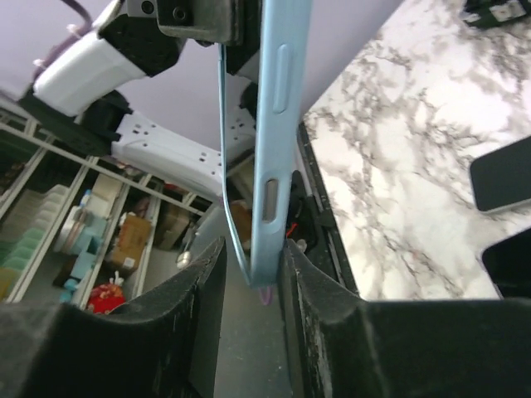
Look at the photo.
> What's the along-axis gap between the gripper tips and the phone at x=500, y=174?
approximately 151 mm
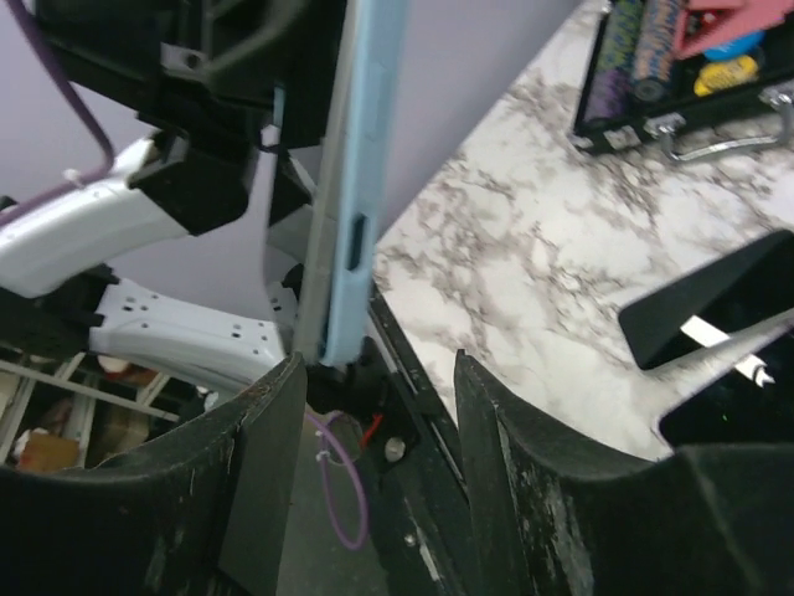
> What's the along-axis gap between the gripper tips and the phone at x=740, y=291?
approximately 166 mm
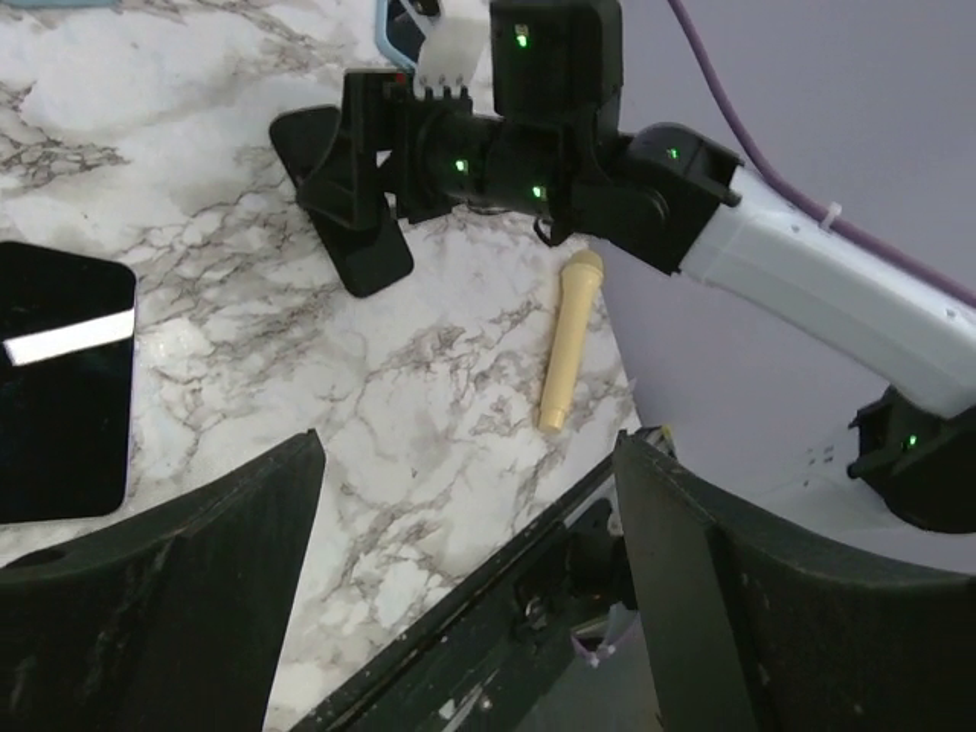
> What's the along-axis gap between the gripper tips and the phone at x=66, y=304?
approximately 154 mm
